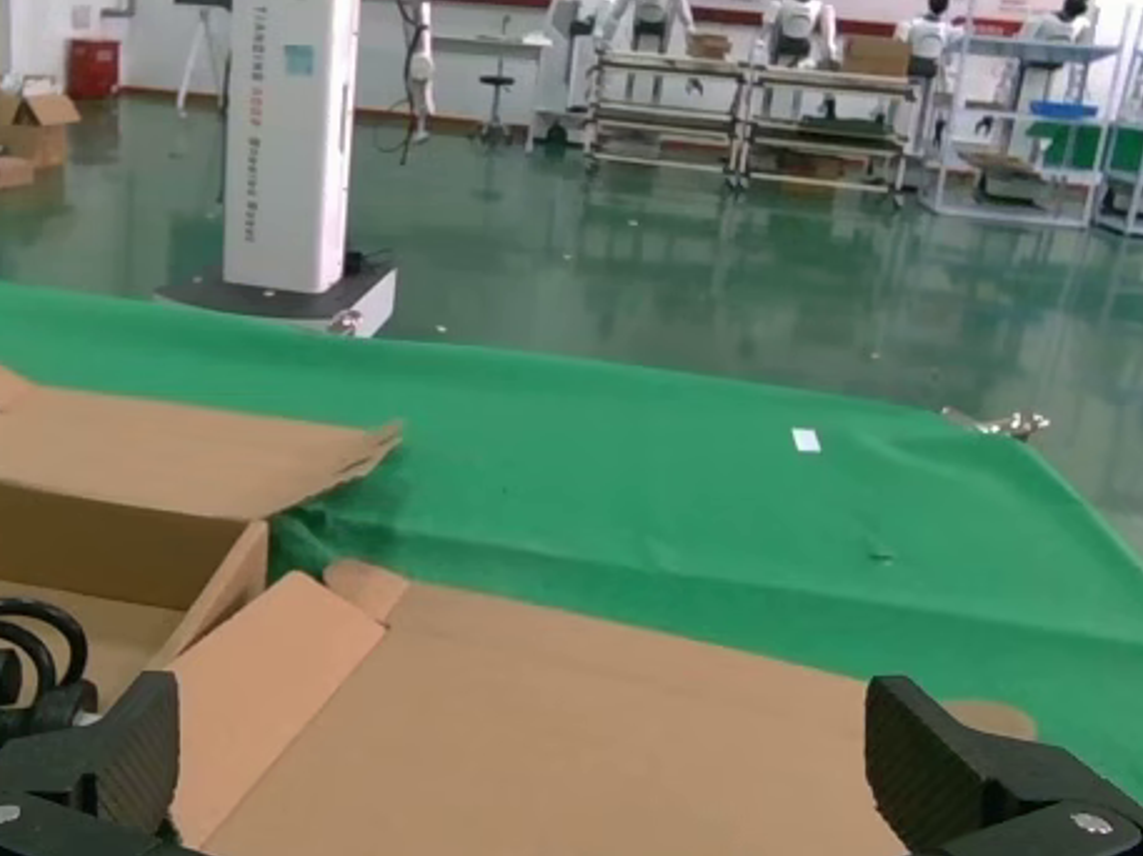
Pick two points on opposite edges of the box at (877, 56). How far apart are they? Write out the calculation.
True size ≈ 34.0 cm
Opposite edges: (847, 53), (909, 60)
Apparent size = √((909 - 847)² + (60 - 53)²) = 62 px
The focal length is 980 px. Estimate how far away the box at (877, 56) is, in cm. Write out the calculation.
Distance = focal length · true size / apparent size = 980 · 34.0 / 62 = 537.4 cm
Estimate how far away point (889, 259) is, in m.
4.50
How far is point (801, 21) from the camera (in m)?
5.65
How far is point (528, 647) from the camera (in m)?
0.44
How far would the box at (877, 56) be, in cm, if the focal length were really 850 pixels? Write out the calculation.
Distance = focal length · true size / apparent size = 850 · 34.0 / 62 = 466.1 cm
